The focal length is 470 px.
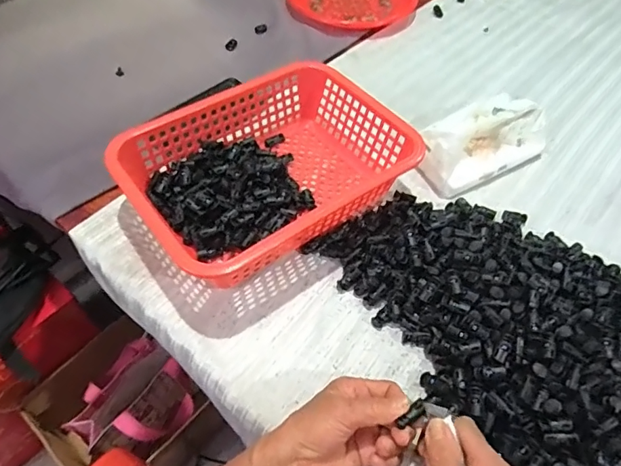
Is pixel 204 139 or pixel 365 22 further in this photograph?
pixel 365 22

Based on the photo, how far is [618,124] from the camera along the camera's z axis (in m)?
0.662

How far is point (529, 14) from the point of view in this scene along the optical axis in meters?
0.826

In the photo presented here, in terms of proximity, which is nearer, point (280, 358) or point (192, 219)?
point (280, 358)

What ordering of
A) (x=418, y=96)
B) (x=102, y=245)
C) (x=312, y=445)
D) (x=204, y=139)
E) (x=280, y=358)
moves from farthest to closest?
(x=418, y=96), (x=204, y=139), (x=102, y=245), (x=280, y=358), (x=312, y=445)

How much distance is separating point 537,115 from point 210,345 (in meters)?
0.480

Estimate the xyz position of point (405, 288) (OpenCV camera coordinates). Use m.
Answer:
(0.094, 0.055, 0.470)

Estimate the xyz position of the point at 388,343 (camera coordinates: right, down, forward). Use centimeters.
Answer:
(7.6, 10.8, 46.3)

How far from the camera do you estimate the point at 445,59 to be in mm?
750

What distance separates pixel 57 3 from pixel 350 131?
0.545 meters

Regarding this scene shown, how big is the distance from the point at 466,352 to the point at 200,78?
533 millimetres

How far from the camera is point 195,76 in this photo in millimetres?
706

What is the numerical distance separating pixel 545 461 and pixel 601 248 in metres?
0.259

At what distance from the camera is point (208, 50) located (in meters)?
0.735

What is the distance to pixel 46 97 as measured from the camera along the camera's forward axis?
60.7 cm

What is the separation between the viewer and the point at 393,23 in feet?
2.631

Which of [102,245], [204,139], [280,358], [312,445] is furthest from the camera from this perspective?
[204,139]

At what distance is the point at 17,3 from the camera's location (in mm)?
763

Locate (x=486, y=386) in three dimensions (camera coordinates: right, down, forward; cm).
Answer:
(15.4, 13.4, 41.5)

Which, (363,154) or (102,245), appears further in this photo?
(363,154)

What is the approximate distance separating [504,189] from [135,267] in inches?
17.58

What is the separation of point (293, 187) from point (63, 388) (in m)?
0.547

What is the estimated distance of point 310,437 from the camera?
1.183ft
